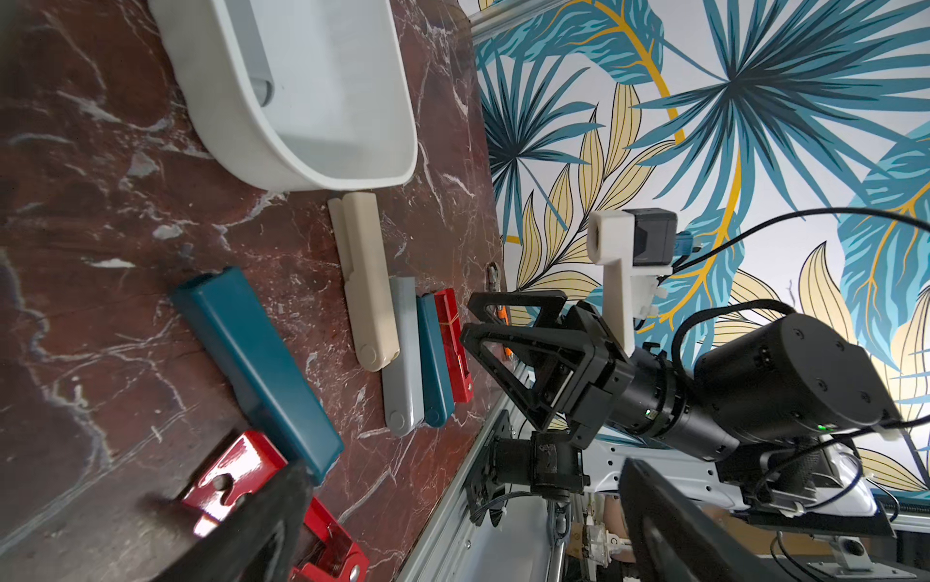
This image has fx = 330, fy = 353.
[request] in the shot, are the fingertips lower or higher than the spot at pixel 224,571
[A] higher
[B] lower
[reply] A
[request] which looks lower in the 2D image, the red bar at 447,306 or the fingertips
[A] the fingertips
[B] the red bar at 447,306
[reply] A
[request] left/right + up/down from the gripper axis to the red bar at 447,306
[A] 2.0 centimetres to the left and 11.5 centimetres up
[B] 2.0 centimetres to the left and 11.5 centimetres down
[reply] B
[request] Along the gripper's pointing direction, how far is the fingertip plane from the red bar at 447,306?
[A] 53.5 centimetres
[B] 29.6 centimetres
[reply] B
